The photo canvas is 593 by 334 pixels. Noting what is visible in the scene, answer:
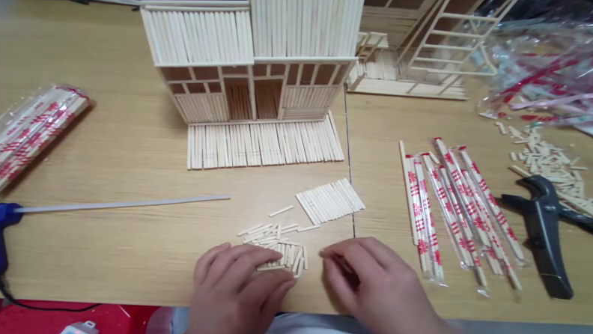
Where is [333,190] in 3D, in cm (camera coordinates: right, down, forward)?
(4.7, 4.1, 31.4)

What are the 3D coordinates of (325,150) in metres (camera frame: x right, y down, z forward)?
(0.038, -0.029, 0.347)

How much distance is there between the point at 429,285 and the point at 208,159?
33.3 cm

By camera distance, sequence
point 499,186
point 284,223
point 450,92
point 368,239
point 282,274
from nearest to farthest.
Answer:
point 282,274, point 368,239, point 284,223, point 499,186, point 450,92

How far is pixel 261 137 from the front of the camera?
342 millimetres

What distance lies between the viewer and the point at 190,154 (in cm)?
30.9

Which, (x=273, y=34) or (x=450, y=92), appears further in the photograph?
(x=450, y=92)

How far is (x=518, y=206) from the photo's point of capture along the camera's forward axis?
355mm

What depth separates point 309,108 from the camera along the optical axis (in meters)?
0.34

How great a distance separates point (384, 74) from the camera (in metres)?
0.45

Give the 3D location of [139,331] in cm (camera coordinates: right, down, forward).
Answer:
(-33.3, 46.3, 40.0)

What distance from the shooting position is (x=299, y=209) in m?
0.29

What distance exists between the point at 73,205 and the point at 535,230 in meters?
0.58

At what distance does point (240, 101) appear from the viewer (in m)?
0.37

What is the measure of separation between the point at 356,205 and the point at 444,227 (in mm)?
115

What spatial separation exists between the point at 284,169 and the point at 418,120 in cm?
23.9

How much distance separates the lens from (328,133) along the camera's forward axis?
0.36m

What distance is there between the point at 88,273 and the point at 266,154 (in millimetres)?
285

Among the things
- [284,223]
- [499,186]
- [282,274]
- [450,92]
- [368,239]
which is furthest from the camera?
[450,92]

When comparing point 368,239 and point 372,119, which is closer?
point 368,239

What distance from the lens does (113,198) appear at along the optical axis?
0.27 meters

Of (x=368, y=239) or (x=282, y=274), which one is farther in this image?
(x=368, y=239)

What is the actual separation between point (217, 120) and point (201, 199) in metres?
0.15
